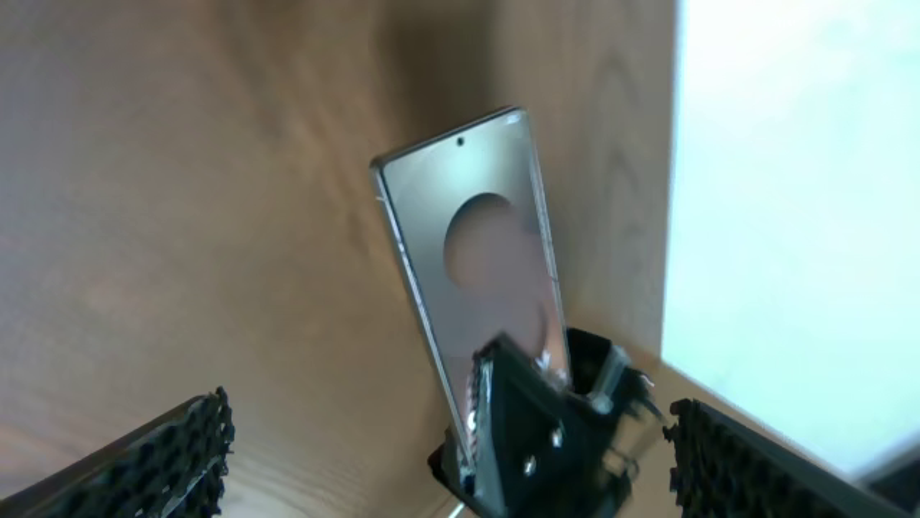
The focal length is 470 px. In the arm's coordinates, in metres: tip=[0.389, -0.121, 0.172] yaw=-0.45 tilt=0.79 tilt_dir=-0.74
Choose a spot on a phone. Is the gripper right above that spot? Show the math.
Phone: at (457, 182)
Where the gripper would land: (171, 149)
Offset right in the picture ≈ 0.076 m
Offset up in the picture ≈ -0.006 m
Picture right, in the arm's axes = (cos(yaw), sin(yaw)) = (cos(-0.45), sin(-0.45)) = (0.900, -0.435)
Picture up, in the arm's axes = (-sin(yaw), cos(yaw)) = (0.435, 0.900)
Move = offset right × picture right + offset up × picture up = 0.076 × (0.900, -0.435) + (-0.006) × (0.435, 0.900) = (0.066, -0.038) m
Target = tip + move = (0.389, -0.121) + (0.066, -0.038) = (0.455, -0.159) m
Length of the move = √(0.066² + (-0.038)²) = 0.076 m
Lined up (within 0.02 m)? 0.076 ≥ 0.02, so no
